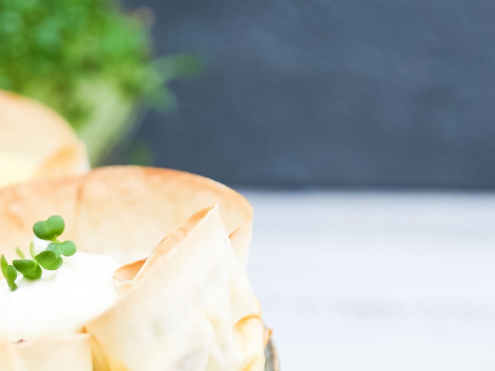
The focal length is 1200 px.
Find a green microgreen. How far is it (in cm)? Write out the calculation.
Position in the image: (39, 257)
Edge pixels: (7, 283), (65, 227)
Size in pixels = √((65 − 7)² + (283 − 227)²) = 81 px
Physical size ≈ 1.9 cm
Depth = focal length × physical size / size in pixels = 1200 × 1.9 / 81 = 28.1 cm
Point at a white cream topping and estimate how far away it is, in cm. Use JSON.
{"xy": [50, 300], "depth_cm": 27.2}
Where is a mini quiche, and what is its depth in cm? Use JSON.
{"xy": [115, 313], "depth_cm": 25.6}
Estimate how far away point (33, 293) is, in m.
0.27
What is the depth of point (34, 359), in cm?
25.8
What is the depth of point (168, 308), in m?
0.26
